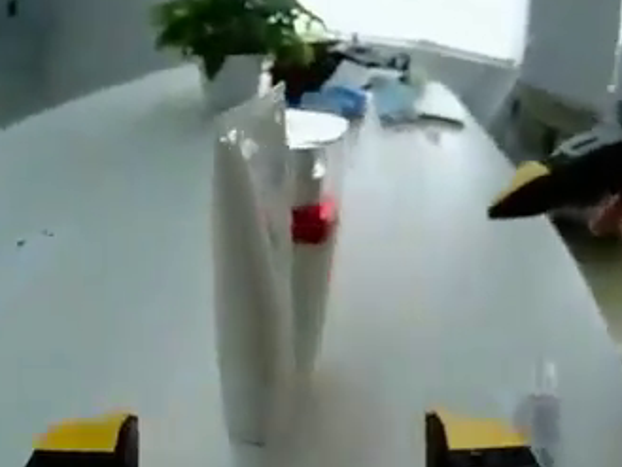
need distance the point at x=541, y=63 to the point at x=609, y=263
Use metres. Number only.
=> 1.3
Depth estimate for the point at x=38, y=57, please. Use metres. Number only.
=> 2.2
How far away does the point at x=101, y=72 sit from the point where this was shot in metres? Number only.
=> 2.2
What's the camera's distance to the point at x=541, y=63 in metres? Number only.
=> 1.8
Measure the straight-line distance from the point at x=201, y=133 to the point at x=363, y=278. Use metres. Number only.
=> 0.5
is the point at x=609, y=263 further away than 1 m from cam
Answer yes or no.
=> yes
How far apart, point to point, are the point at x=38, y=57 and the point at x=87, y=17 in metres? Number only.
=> 0.5
